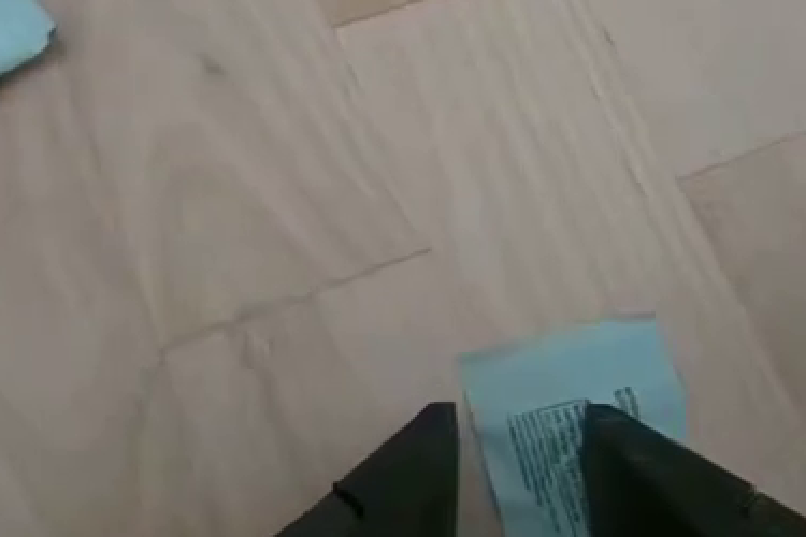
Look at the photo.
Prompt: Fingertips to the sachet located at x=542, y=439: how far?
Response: 0.5 cm

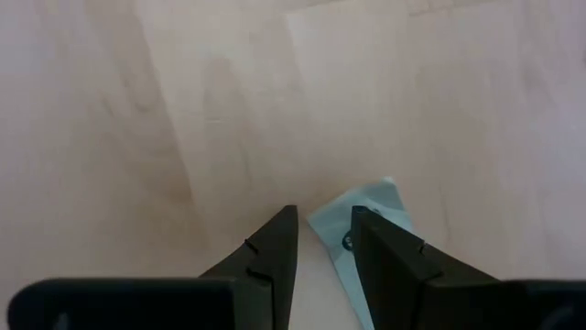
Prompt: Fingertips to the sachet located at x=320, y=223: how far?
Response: 1.1 cm

